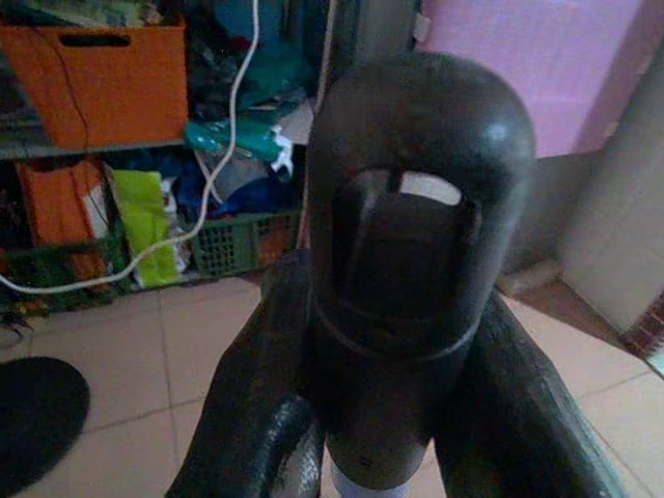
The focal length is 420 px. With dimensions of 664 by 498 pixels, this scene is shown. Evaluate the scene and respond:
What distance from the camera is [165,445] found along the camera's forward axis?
2.622ft

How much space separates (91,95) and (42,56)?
0.079 meters

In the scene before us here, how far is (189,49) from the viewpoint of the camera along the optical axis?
722 millimetres

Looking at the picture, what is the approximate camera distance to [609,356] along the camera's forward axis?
1.054 metres

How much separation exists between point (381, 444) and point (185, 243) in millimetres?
959

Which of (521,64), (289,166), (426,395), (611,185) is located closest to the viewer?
(426,395)

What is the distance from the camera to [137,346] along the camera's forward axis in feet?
3.072

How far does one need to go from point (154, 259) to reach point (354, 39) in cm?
64.4

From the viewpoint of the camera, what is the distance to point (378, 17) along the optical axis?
75.0cm

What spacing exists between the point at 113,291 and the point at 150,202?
0.239 meters

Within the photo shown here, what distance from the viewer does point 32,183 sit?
0.747 meters

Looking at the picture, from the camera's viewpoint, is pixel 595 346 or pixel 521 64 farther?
pixel 595 346

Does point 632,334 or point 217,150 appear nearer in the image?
point 217,150

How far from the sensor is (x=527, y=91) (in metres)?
0.759

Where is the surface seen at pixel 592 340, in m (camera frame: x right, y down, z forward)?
(0.677, 0.257, 1.085)

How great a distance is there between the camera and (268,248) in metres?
1.048

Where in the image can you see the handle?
[410, 229]

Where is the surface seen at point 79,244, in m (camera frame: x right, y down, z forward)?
(-0.506, 0.005, 0.838)
